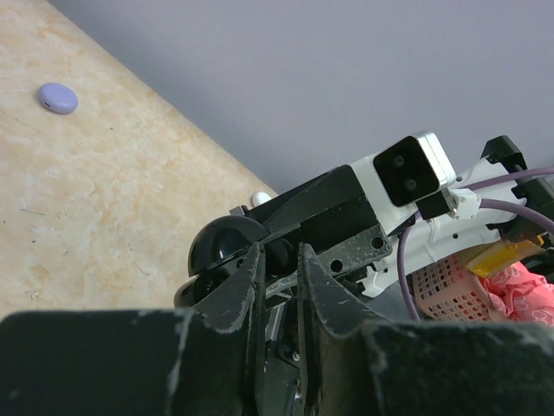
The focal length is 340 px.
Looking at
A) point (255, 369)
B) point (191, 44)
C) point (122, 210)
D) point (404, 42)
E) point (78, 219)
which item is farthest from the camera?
point (191, 44)

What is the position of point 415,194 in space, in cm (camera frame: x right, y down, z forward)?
(9.1, -0.9, 22.7)

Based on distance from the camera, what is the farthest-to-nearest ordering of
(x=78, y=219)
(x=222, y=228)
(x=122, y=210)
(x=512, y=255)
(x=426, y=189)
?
(x=512, y=255) → (x=122, y=210) → (x=78, y=219) → (x=426, y=189) → (x=222, y=228)

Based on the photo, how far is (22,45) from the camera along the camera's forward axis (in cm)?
51.6

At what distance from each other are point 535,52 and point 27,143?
796 millimetres

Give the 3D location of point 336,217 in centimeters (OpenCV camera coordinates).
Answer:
(3.7, 0.6, 23.2)

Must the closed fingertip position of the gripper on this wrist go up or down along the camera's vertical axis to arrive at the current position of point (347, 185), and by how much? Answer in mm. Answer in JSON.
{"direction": "up", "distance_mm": 34}

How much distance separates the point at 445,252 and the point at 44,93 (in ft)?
1.897

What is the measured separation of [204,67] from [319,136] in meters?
0.276

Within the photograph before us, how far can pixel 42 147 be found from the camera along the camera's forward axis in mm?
445

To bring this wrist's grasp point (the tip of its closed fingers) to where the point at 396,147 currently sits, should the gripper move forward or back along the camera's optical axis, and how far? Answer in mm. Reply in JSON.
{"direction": "forward", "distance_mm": 77}

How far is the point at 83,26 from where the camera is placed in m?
0.677

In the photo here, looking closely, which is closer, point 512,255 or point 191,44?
point 191,44

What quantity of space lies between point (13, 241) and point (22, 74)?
0.276 meters

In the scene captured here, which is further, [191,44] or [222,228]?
[191,44]

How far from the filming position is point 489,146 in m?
0.366

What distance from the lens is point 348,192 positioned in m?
0.220

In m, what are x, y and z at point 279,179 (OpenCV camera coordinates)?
(-0.005, -0.068, 0.803)

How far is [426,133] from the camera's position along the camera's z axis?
21.9 cm

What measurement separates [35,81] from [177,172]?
0.790 feet

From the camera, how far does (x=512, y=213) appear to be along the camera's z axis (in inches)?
14.04

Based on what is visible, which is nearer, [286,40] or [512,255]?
[286,40]

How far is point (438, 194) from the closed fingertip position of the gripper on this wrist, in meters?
0.130

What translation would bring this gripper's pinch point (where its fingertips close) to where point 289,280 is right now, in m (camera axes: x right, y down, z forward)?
(0.003, 0.020, 0.033)

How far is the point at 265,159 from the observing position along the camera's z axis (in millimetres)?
781

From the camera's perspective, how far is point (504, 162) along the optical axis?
35.6 cm

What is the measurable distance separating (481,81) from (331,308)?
0.688 metres
